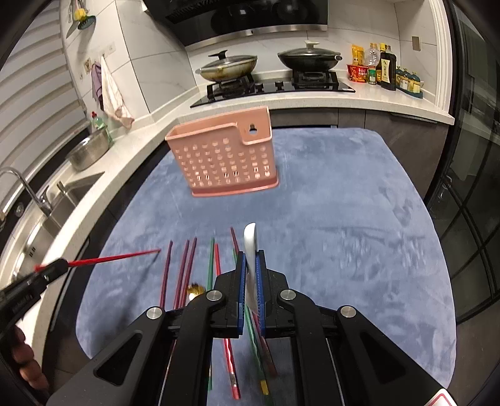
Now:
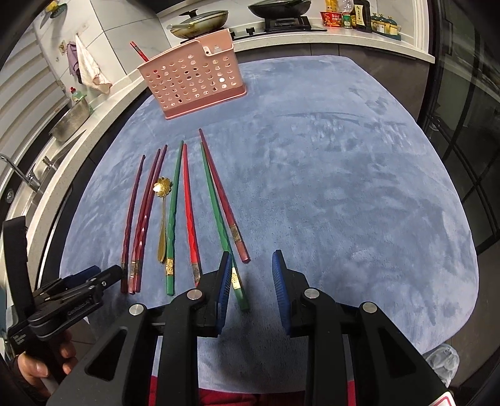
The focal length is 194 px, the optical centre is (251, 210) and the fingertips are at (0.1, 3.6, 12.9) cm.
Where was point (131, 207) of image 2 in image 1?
[162, 302]
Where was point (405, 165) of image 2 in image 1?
[415, 290]
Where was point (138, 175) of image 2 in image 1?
[166, 264]
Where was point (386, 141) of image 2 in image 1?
[404, 264]
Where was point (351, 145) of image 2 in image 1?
[373, 272]
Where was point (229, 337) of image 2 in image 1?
out of view
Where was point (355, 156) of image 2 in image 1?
[375, 286]
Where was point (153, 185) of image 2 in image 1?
[185, 287]
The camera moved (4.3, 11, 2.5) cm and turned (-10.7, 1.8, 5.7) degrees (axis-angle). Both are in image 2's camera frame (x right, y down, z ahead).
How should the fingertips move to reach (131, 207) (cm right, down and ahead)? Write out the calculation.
Match in image 1: (162, 302)
Lens distortion: too large to triangulate
Depth ≈ 24.7 cm
Right of the camera ≈ -17.6 cm
Down from the camera ≈ -0.3 cm
From the fingertips = (right, down, depth) - fingertips = (-17.6, -0.3, 24.7) - (0.1, 3.6, 12.9) = (-17.7, -3.9, 11.8) cm
If I closed now, would that point be between the fingertips? no
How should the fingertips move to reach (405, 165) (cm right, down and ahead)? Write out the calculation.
Match in image 1: (415, 290)
Lens distortion: too large to triangulate
Depth ≈ 17.9 cm
Right of the camera ≈ 19.1 cm
Down from the camera ≈ -5.5 cm
From the fingertips = (right, down, depth) - fingertips = (19.1, -5.5, 17.9) - (0.1, 3.6, 12.9) = (19.0, -9.1, 5.0) cm
If I closed now, would that point be between the fingertips? no
